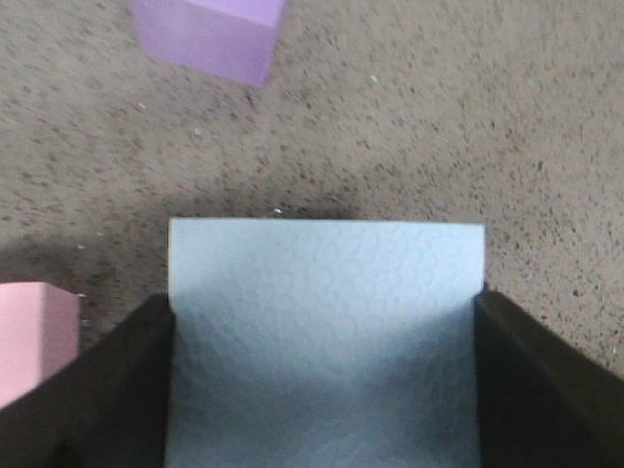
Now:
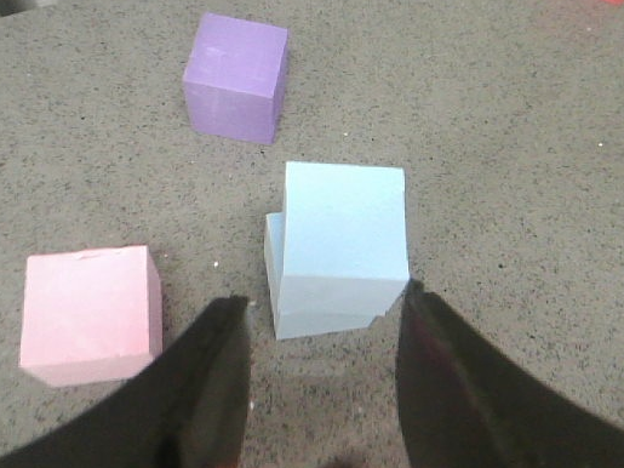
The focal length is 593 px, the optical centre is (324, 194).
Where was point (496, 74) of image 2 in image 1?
[595, 3]
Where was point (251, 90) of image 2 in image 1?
[239, 10]
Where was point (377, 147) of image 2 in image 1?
[418, 103]
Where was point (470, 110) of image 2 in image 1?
[555, 56]
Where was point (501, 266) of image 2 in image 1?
[578, 297]
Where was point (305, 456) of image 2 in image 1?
out of view
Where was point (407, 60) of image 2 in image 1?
out of view
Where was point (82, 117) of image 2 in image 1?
out of view
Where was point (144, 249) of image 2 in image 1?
[38, 284]
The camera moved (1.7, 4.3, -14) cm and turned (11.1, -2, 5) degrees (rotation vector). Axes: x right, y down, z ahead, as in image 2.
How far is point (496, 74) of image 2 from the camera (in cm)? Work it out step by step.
Match in image 1: (595, 3)
Lens distortion: small
With the camera's turn undone = (595, 3) rotated by (-11.1, 2, -5) degrees = (595, 99)
Disparity in x = 595 - 496 = 99 px
Pixels from centre = 595 - 324 = 271 px
Depth = (focal length * move right - pixels from centre * move ahead) / disparity = (593 * 1.7 - 271 * (-14)) / 99 = (1008.1 - (-3794)) / 99 = 4802.1 / 99 = 48.5 cm
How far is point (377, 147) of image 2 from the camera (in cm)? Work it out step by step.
Match in image 1: (418, 103)
Lens distortion: small
With the camera's turn undone = (418, 103) rotated by (-11.1, 2, -5) degrees = (435, 210)
Disparity in y = 210 - 147 = 63 px
Pixels from centre = 210 - 194 = 16 px
Depth = (focal length * move down - pixels from centre * move ahead) / disparity = (593 * 4.3 - 16 * (-14)) / 63 = (2549.9 - (-224)) / 63 = 2773.9 / 63 = 44.0 cm
